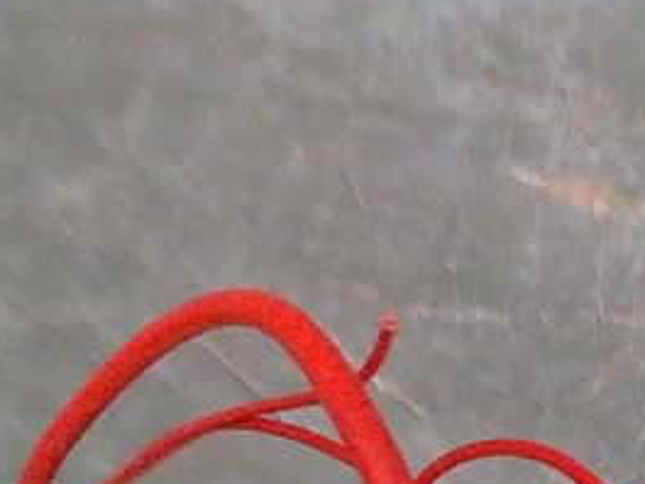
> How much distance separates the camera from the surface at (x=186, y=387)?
285 millimeters.
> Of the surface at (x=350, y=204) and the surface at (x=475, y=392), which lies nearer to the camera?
The surface at (x=475, y=392).
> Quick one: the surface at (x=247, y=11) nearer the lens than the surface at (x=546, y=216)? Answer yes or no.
No.
